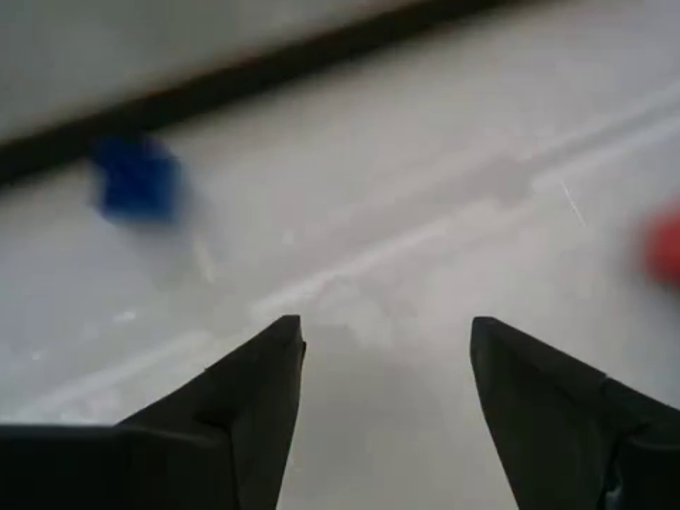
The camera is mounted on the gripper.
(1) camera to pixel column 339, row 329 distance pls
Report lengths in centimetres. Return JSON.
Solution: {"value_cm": 22.0}
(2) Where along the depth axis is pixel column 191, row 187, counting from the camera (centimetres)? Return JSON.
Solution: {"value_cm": 23.1}
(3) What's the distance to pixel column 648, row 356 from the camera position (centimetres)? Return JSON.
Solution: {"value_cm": 22.4}
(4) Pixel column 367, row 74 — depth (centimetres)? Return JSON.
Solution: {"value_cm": 25.0}
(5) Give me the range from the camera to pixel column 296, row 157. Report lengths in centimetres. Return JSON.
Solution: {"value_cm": 23.7}
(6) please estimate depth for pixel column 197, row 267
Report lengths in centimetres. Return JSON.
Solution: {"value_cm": 22.3}
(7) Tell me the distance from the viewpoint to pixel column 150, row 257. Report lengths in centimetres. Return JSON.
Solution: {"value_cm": 22.3}
